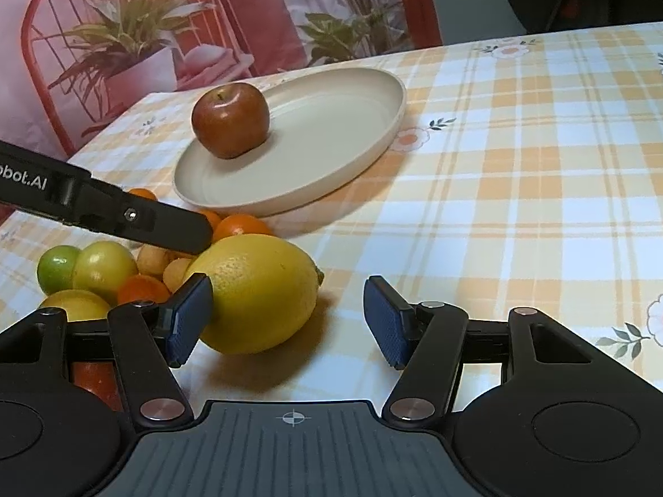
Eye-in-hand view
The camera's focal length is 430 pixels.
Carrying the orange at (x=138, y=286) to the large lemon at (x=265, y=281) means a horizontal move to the right in the frame.
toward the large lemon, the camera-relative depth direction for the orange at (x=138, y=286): closer
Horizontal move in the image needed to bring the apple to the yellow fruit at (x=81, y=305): left.
